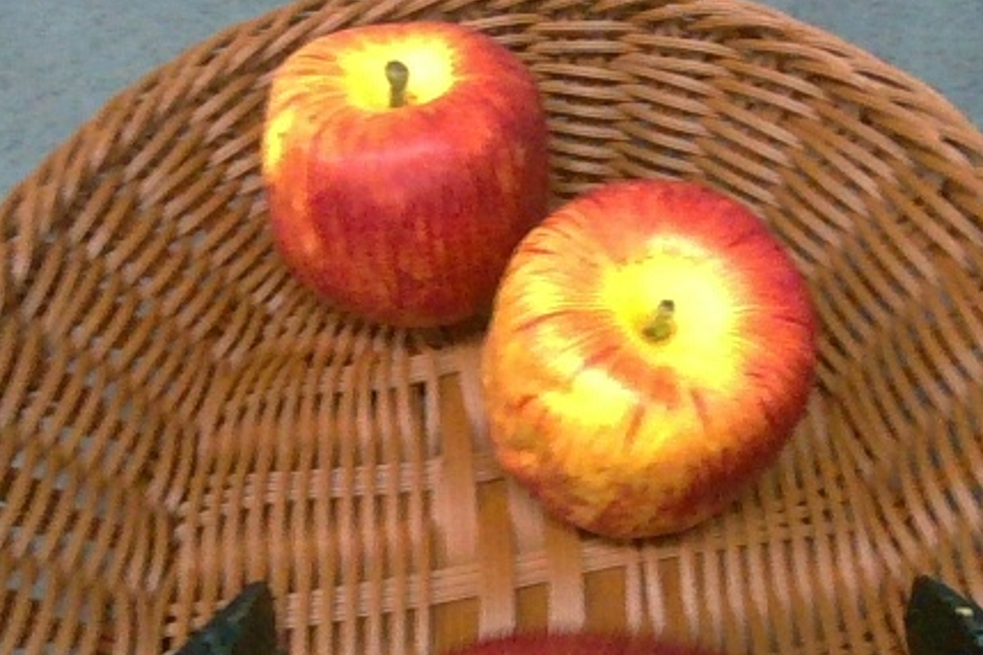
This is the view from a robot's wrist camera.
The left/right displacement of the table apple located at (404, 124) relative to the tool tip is three centimetres left.
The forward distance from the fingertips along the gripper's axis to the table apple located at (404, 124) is twelve centimetres.
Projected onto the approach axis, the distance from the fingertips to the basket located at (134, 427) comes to eleven centimetres.
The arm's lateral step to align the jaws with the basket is nine centimetres left.
